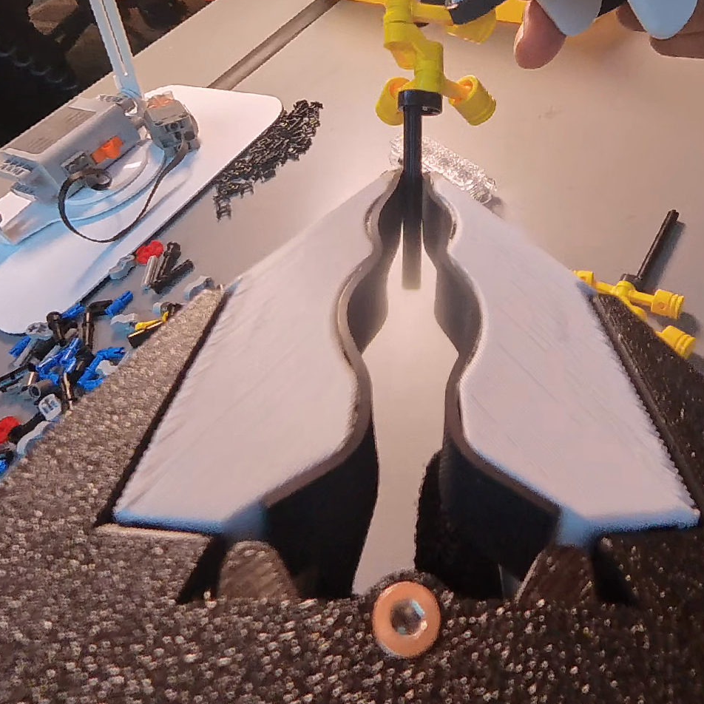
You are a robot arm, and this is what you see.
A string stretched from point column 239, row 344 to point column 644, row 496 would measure 5.7 cm.
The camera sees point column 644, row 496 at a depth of 6.7 cm.
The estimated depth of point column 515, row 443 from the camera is 7.4 cm.
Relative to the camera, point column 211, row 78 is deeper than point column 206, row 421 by 40.2 cm.
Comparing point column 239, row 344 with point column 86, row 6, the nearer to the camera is point column 239, row 344.
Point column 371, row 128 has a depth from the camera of 36.1 cm.
